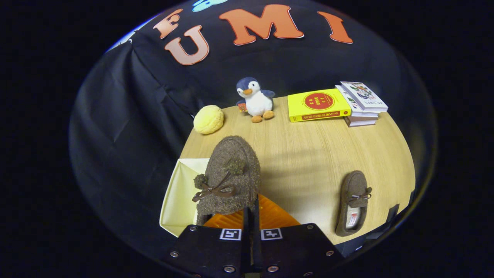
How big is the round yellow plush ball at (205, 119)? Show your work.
True size ≈ 15.3 cm
Edges: (193, 119), (224, 119)
Size in pixels = 224 − 193 = 31 px
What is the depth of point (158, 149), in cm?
82.0
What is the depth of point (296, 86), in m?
0.629
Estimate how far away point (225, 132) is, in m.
0.607
